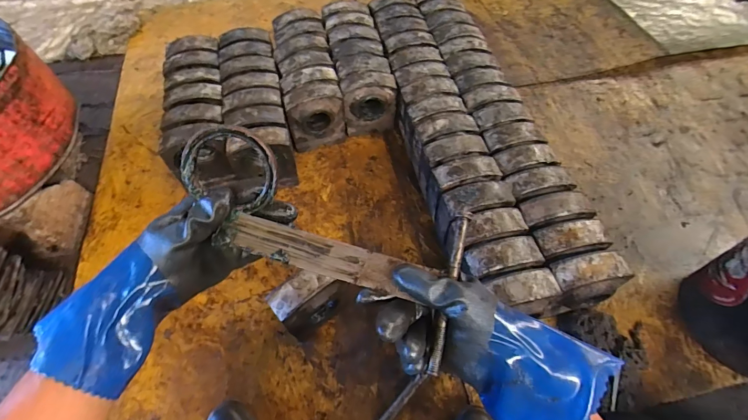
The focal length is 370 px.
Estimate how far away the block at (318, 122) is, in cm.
112.9
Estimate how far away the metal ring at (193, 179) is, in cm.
35.8
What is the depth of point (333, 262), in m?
0.355
